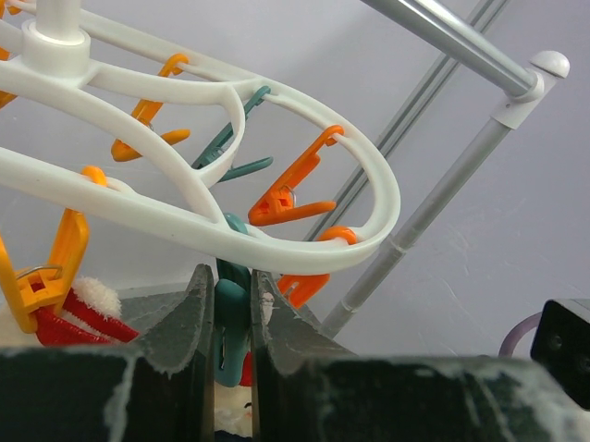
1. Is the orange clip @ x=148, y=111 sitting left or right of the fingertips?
Left.
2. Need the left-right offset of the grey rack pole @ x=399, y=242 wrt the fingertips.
Right 175 millimeters.
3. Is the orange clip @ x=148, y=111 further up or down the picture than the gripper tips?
Up.
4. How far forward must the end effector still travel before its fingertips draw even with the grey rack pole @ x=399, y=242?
177 millimeters.
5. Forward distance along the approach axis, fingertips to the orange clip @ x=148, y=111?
101 millimeters.
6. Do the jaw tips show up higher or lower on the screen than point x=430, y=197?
Lower.
